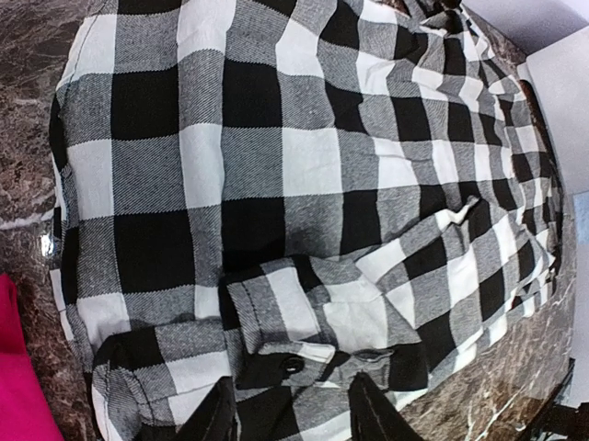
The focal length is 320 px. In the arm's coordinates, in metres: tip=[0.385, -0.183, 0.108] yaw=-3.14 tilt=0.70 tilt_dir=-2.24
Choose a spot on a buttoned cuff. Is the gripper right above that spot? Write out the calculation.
Buttoned cuff: pixel (294, 354)
Going straight down, the gripper lands at: (234, 342)
Offset right in the picture ≈ 0.027 m
Offset up in the picture ≈ -0.007 m
Picture right, in the arm's axes = (cos(yaw), sin(yaw)) = (cos(-3.14), sin(-3.14)) = (-1.000, -0.002)
Picture up, in the arm's axes = (-sin(yaw), cos(yaw)) = (0.002, -1.000)
Move = offset right × picture right + offset up × picture up = 0.027 × (-1.000, -0.002) + (-0.007) × (0.002, -1.000) = (-0.027, 0.007) m
New position = tip + move = (0.385, -0.183) + (-0.027, 0.007) = (0.358, -0.176) m
Distance to move = √((-0.027)² + 0.007²) = 0.028 m
Lined up (within 0.02 m)? 0.028 ≥ 0.02, so no
